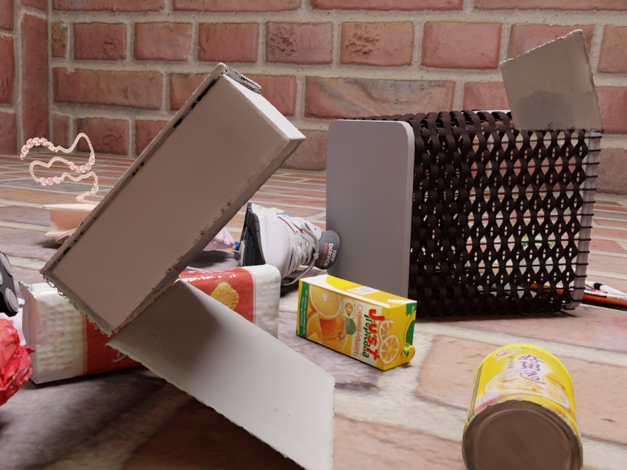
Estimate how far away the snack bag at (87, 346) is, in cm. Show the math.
Edge pixels: (23, 334), (278, 314)
Real size: about 22.2 cm
Apparent size = sqrt((278 - 23)^2 + (334 - 314)^2) = 256 px
Focal length: about 620 px
Distance from the camera = focal length * real size / apparent size = 620 * 22.2 / 256 = 53.8 cm
